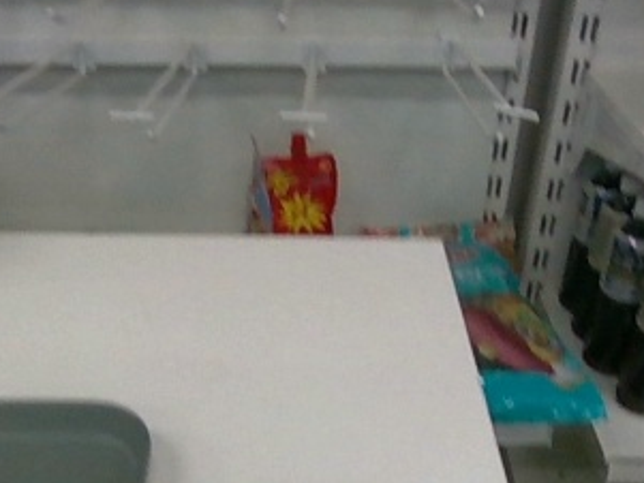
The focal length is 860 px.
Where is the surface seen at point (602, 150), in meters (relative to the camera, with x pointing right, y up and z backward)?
(0.302, 0.095, -0.963)

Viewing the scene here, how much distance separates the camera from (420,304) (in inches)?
21.08

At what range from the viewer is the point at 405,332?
508 millimetres

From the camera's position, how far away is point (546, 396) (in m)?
0.812

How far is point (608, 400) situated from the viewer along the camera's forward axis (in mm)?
936

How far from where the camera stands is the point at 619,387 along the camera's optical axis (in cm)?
92.7

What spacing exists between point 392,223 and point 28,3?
0.490m

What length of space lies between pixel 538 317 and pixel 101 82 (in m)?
0.553

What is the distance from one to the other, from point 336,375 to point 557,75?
67.3cm

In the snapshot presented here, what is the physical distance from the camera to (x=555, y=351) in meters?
0.865

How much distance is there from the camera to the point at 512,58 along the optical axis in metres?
1.007

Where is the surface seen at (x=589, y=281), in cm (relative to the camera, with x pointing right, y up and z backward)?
(31.0, -4.8, -101.2)

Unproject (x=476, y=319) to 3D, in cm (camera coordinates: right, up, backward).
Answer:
(16.0, -8.3, -89.9)

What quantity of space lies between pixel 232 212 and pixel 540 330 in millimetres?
407

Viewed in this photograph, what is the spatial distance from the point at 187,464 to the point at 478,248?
692 mm

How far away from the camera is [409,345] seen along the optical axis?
1.630 feet

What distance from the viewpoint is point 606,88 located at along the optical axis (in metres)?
0.962
